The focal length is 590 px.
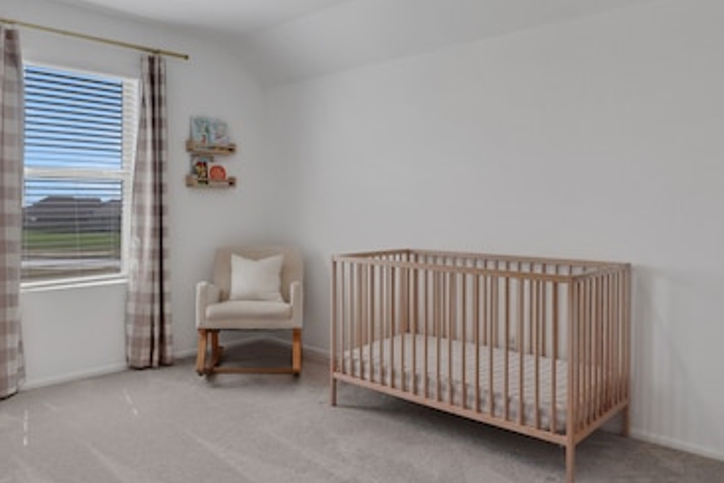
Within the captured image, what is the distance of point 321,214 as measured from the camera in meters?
4.26

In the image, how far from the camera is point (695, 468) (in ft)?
8.38

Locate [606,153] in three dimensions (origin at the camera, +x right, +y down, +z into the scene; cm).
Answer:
(117, -43, 291)

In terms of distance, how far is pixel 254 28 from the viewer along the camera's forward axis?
3.88 m

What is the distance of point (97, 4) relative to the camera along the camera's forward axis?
3.38 metres

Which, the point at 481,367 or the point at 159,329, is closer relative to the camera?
the point at 481,367

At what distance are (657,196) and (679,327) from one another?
0.59 meters

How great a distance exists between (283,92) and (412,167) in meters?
1.35

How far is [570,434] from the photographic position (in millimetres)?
2379

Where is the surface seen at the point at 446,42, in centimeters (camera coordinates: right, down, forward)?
(48, -117, 343)

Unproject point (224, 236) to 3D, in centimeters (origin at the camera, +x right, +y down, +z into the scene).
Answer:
(-104, -4, 432)

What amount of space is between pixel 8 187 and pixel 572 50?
308 centimetres

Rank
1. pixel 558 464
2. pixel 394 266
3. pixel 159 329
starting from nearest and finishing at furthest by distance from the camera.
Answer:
pixel 558 464 → pixel 394 266 → pixel 159 329

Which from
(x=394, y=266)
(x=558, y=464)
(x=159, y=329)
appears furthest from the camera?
(x=159, y=329)

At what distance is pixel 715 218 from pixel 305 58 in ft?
8.68

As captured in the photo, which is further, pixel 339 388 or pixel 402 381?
pixel 339 388

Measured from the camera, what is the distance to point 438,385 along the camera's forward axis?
2.80 metres

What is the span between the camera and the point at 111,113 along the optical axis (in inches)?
147

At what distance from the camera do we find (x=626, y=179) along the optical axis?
2.86 metres

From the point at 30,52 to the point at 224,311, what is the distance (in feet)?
6.27

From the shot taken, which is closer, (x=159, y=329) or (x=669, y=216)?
(x=669, y=216)

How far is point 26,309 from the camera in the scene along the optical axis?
3331 mm

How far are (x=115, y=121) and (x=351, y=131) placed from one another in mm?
1575
